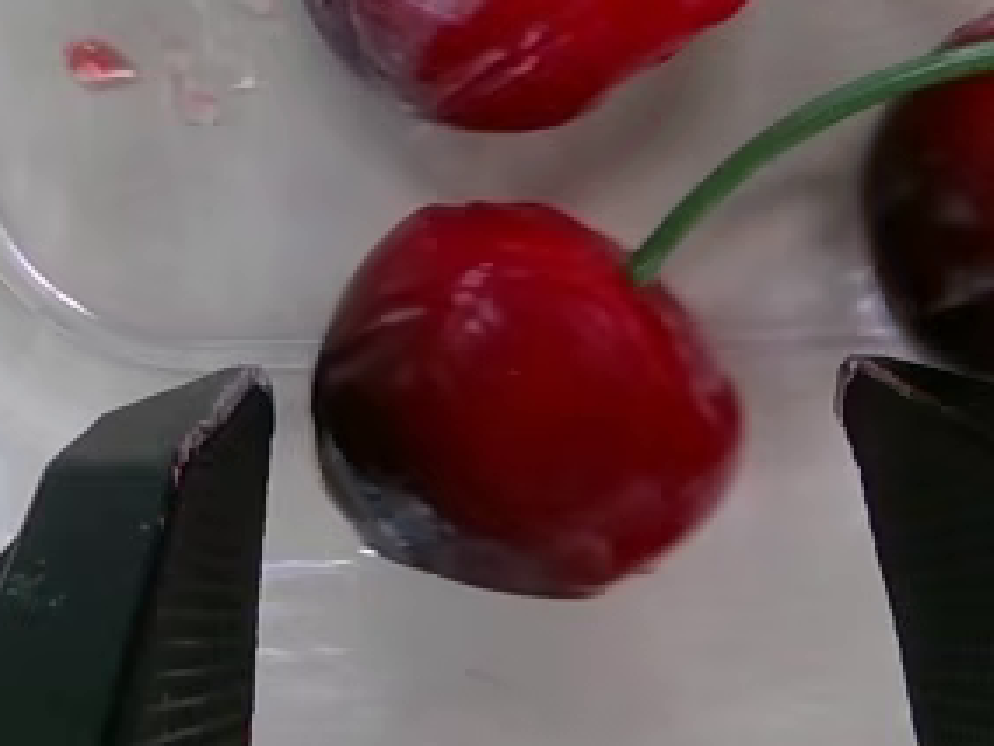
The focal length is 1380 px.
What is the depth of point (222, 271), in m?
0.109
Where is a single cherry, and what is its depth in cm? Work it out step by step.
Location: (530, 401)
Edges: (328, 336), (734, 471)
Span in pixels = sqrt((734 - 328)^2 + (471 - 336)^2) = 428 px
Physical span ≈ 3.1 cm
Depth = focal length * physical span / span in pixels = 1380 * 3.1 / 428 = 10.0 cm
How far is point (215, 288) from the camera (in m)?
0.109
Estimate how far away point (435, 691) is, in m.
0.116
